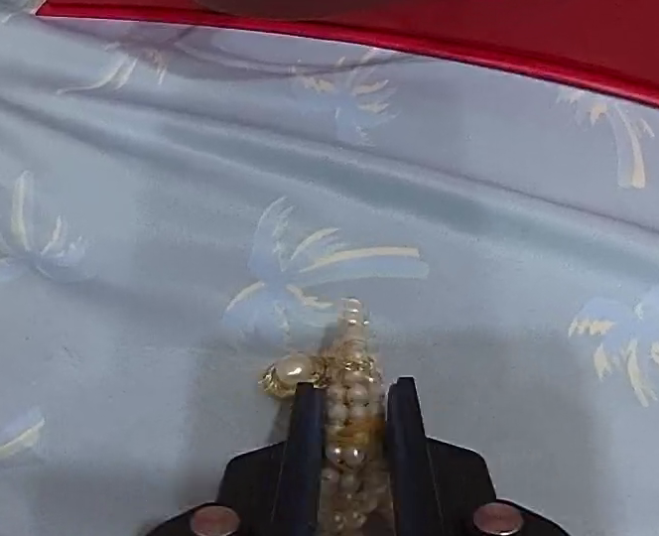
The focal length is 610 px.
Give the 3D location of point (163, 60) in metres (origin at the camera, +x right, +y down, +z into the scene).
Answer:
(-0.061, -0.076, 0.211)

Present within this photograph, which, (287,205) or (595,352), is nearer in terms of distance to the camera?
(595,352)

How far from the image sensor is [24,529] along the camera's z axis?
0.119 m

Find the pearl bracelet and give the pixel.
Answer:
(354, 479)

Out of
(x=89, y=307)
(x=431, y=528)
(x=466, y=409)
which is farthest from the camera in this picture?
(x=89, y=307)

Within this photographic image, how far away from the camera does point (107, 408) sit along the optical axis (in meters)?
0.136

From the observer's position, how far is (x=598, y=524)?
0.372 ft

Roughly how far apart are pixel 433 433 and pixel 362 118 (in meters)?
0.100

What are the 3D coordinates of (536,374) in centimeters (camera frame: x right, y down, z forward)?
(4.7, 2.5, 13.4)

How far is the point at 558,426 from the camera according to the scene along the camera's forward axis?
12.7 cm

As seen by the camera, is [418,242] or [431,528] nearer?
[431,528]

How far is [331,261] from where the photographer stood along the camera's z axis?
15.5 centimetres

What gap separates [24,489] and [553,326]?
0.132 meters

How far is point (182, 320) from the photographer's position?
149 mm

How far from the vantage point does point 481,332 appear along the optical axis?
5.57 inches

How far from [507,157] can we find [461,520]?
0.119m

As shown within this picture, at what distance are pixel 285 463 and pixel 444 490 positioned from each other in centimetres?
2.5

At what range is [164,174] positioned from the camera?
0.176m
